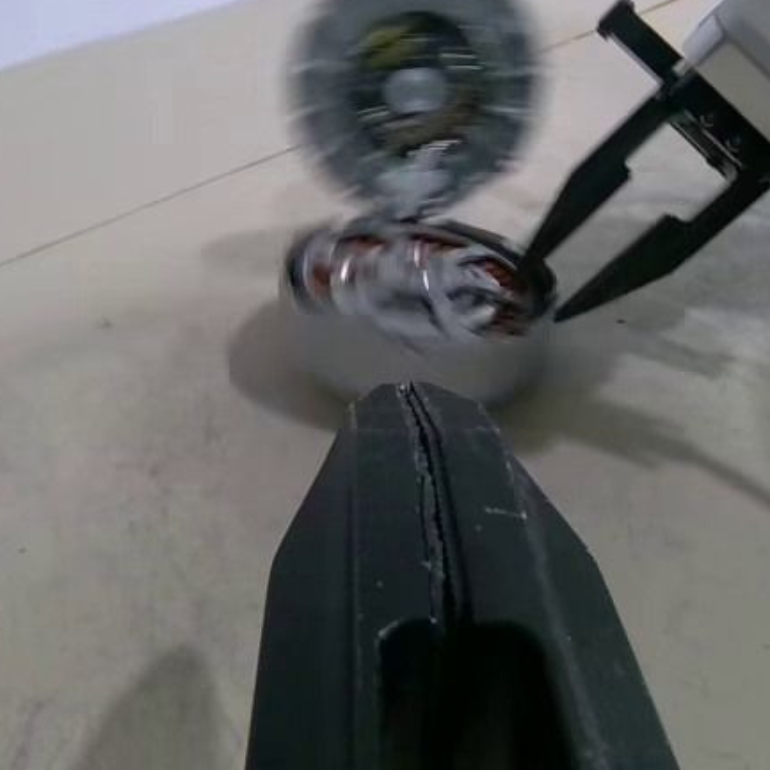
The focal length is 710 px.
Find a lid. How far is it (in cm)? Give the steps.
Location: (411, 66)
Edge pixels: (311, 152), (517, 9)
Span in the image = √((517 − 311)² + (152 − 9)²) = 251 px
Actual span ≈ 7.6 cm
Distance = focal length × actual span ÷ span in the image = 710 × 7.6 ÷ 251 = 21.5 cm
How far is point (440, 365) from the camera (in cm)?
22.1
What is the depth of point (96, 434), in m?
0.240
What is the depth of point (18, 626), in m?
0.184
